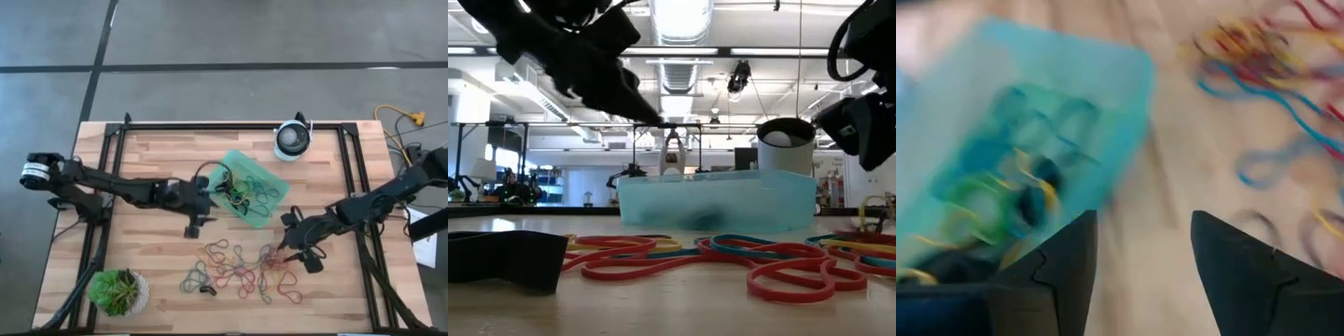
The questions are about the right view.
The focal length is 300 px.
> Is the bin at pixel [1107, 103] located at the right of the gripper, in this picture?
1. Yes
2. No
2.
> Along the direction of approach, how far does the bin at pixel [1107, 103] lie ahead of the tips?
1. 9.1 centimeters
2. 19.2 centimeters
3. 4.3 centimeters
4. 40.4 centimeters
2.
